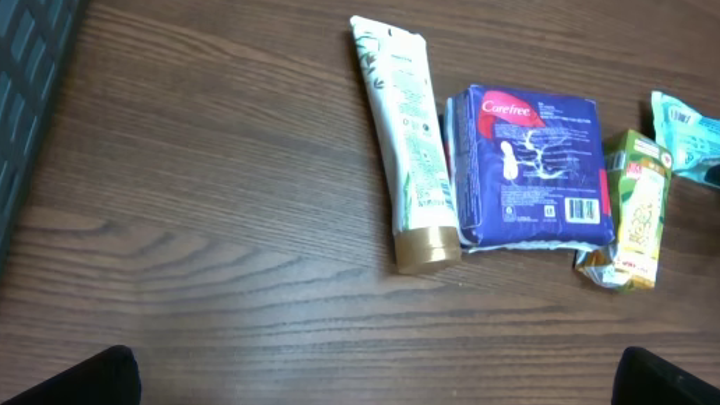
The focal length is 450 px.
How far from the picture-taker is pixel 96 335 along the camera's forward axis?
295 mm

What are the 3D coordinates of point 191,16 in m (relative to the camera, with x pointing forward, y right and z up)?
(0.369, -0.135, 0.150)

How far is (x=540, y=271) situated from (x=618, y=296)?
0.08m

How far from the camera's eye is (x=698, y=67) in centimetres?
50.5

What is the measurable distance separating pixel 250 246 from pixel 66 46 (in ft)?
0.59

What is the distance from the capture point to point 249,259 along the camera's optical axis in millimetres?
331

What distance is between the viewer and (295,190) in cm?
35.3

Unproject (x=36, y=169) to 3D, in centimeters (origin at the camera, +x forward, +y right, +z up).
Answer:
(31.2, -22.1, 2.2)

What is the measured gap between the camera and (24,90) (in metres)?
0.25

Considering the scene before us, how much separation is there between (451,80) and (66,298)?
34.7 centimetres

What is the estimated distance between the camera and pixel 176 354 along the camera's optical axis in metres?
0.30

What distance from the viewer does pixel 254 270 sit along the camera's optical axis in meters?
0.33

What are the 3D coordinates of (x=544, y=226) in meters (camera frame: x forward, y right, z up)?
(0.336, 0.139, -0.018)

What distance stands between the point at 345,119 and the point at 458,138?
0.09m

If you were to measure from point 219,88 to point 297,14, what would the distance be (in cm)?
9.8

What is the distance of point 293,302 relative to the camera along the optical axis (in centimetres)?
33.1

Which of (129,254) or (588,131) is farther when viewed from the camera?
(588,131)

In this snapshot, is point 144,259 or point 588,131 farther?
point 588,131

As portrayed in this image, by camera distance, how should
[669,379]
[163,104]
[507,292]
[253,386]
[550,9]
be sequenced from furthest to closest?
[550,9] > [507,292] > [163,104] > [253,386] > [669,379]

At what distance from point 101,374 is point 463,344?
1.021ft

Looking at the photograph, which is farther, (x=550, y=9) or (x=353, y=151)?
(x=550, y=9)

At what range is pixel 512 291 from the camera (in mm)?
376

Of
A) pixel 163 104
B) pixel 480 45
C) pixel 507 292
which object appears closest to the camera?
pixel 163 104
